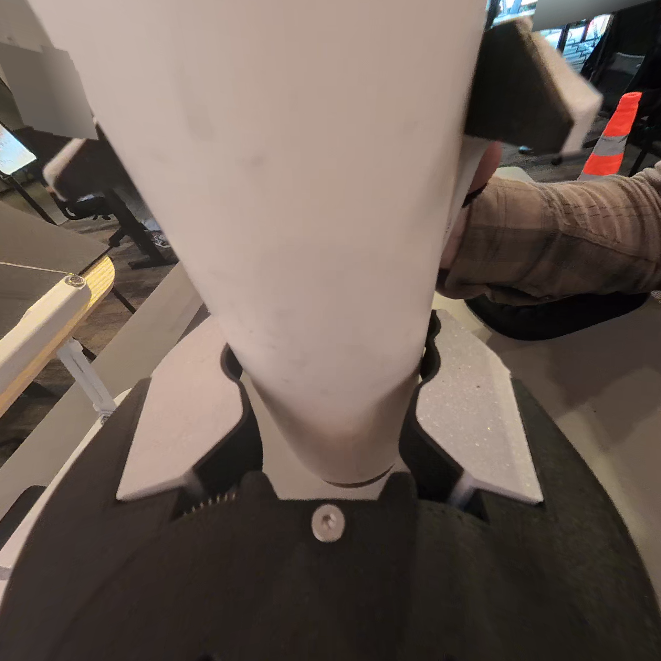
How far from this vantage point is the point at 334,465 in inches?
4.64

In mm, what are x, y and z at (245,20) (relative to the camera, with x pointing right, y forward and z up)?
(-10, 33, 37)

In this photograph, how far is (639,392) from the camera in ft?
0.813

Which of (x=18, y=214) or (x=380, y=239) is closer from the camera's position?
(x=380, y=239)

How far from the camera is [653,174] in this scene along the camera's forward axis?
0.808ft

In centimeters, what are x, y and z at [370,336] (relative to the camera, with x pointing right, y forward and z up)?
(1.0, 7.3, -0.2)

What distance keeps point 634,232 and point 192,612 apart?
1.209 feet

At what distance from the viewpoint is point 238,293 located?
0.064 meters

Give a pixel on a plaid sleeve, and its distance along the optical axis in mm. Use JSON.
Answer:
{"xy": [558, 236], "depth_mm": 233}

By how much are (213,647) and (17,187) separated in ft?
5.992

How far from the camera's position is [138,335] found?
46.2 cm

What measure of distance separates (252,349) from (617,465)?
0.978 feet

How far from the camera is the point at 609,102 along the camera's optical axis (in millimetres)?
1783

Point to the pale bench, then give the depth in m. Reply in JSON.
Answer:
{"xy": [572, 386], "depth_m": 0.264}

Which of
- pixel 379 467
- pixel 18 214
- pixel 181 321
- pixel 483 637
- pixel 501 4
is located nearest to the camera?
pixel 483 637

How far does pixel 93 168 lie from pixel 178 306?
489 millimetres

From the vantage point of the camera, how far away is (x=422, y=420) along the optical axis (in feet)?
0.237

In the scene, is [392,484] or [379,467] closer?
[392,484]

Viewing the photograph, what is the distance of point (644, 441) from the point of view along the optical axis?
22.3cm
